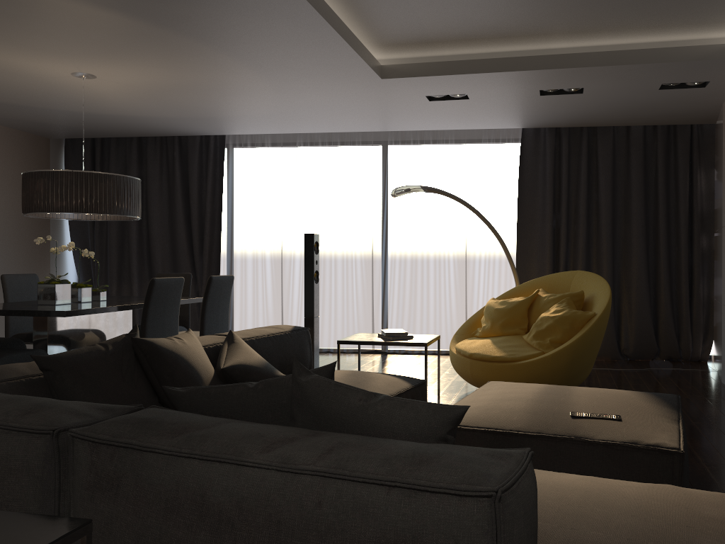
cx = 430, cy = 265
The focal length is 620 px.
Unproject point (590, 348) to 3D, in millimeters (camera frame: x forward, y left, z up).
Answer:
(4497, -1148, -599)

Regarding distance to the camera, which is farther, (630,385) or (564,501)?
(630,385)

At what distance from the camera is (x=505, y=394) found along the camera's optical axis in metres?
3.02

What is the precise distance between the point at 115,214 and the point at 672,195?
5.33 metres

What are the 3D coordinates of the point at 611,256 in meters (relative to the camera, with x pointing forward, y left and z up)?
(6.65, -1.93, 0.10)

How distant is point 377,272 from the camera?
24.0 feet

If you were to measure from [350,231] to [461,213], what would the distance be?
4.33 feet

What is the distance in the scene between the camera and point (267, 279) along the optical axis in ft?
24.3

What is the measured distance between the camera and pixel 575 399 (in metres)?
2.86

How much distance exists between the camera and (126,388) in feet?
7.88

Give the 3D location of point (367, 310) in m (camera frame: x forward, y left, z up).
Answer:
(7.32, 0.74, -0.53)

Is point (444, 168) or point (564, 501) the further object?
point (444, 168)

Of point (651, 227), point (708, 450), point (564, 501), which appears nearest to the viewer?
point (564, 501)

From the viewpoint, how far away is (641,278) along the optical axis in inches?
261

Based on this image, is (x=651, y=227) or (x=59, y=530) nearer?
(x=59, y=530)

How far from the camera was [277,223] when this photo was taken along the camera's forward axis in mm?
7426

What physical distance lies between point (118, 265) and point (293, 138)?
2.56m

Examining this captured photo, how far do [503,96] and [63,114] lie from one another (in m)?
4.25

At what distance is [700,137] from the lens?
6573 millimetres

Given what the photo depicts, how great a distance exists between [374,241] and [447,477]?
622 cm

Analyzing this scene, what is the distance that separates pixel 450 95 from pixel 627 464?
3.82m

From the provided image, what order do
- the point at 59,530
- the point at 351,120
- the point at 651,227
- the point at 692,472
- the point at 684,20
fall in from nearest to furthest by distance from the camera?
1. the point at 59,530
2. the point at 692,472
3. the point at 684,20
4. the point at 351,120
5. the point at 651,227

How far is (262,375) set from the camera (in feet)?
9.70
